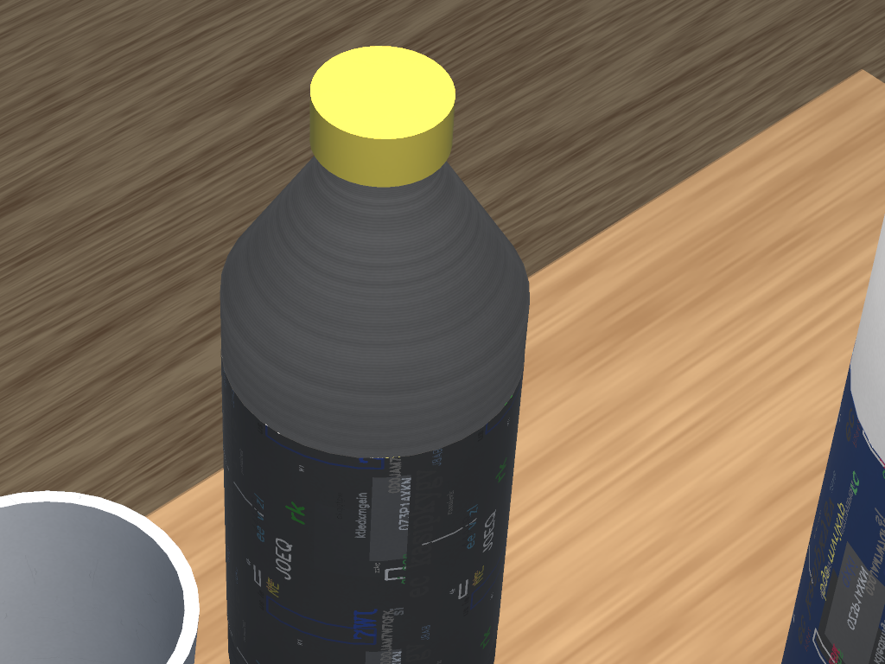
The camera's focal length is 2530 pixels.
Find the distance between point column 808, row 640 and the camera.
Options: 55.0 cm | 36.9 cm
55.0 cm

Estimate the distance that separates the bottle @ column 371, row 388 and point column 461, row 556.
Options: 6.6 cm | 4.5 cm | 9.8 cm
6.6 cm

Give me the depth of point column 155, row 518.
Options: 67.9 cm | 35.4 cm
67.9 cm

Which has the larger distance to the camera, the bottle @ column 371, row 388 or point column 633, row 411?
Options: the bottle @ column 371, row 388 | point column 633, row 411
point column 633, row 411

